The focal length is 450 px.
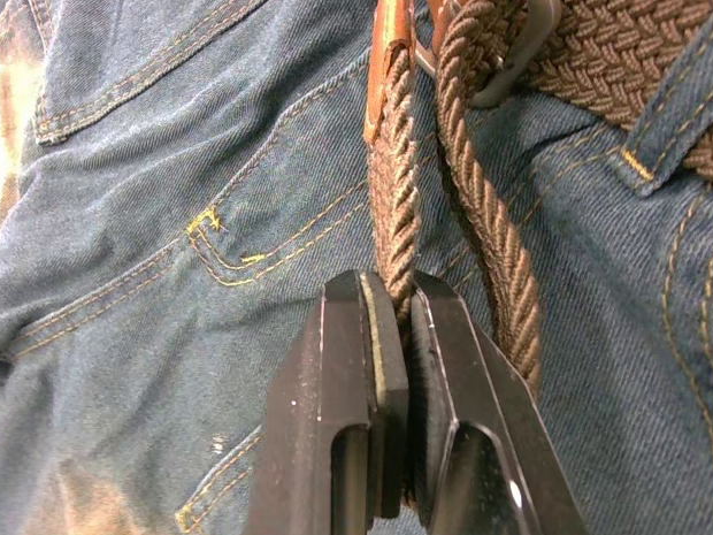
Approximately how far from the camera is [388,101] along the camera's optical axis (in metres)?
0.085

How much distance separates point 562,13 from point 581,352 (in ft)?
0.248

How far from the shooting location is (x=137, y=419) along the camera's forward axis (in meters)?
0.179

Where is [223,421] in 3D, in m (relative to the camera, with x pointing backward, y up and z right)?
(-0.161, -0.054, -0.047)

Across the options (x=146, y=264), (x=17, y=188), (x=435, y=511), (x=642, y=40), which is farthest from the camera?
(x=17, y=188)

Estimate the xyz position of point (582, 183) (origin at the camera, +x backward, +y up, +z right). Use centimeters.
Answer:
(-10.6, 2.0, 5.3)

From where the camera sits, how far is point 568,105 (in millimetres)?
107

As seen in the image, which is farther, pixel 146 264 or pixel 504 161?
pixel 146 264

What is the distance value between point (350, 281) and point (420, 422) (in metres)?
0.027

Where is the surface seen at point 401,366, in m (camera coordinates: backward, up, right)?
(-0.065, -0.014, 0.006)

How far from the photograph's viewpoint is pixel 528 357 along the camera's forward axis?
0.078m

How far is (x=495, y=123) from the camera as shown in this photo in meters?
0.113

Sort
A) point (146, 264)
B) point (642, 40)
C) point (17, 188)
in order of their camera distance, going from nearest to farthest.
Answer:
point (642, 40), point (146, 264), point (17, 188)

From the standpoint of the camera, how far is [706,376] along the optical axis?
0.090 metres

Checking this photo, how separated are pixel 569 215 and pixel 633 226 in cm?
1.4

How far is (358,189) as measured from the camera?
0.132 metres

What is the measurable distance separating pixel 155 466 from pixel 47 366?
0.072 meters

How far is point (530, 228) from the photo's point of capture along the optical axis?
11.2 cm

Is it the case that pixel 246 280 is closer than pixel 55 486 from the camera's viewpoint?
Yes

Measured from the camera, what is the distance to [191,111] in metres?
0.167

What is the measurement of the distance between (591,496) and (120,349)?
16.9 cm

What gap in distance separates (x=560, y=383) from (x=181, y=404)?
132mm
